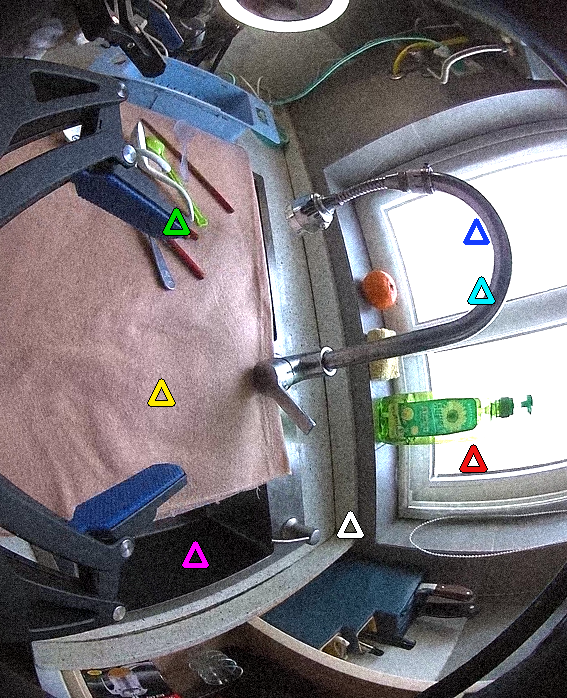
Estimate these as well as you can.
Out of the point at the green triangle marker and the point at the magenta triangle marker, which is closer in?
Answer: In the depth comparison of the point at the green triangle marker and the point at the magenta triangle marker, the closer one is the point at the green triangle marker.
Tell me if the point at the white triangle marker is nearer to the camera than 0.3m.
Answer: no
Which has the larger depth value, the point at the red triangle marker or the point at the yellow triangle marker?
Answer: Out of the point at the red triangle marker and the point at the yellow triangle marker, the one further from the camera is the point at the red triangle marker.
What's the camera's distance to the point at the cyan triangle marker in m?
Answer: The distance from the camera to the point at the cyan triangle marker is 0.397m.
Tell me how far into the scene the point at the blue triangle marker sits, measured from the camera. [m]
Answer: Looking through the camera, the point at the blue triangle marker is about 0.388m away.
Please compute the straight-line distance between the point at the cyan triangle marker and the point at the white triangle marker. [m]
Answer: The point at the white triangle marker lies at a distance from the point at the cyan triangle marker of about 0.527m.
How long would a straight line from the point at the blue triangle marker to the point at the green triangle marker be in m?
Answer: The Euclidean distance from the point at the blue triangle marker to the point at the green triangle marker measures 0.595m.
